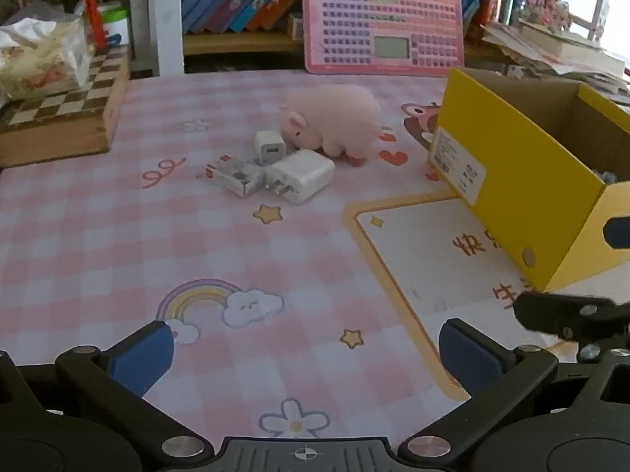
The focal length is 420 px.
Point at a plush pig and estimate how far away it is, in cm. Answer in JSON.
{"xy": [334, 119], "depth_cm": 42.2}
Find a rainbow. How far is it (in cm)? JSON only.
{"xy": [200, 302], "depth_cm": 29.0}
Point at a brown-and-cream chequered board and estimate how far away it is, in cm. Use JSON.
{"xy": [65, 111], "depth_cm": 40.3}
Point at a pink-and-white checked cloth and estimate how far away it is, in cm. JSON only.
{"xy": [82, 240], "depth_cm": 32.4}
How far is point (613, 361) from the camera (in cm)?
7.4
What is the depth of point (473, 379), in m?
0.106
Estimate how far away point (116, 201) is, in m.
0.367
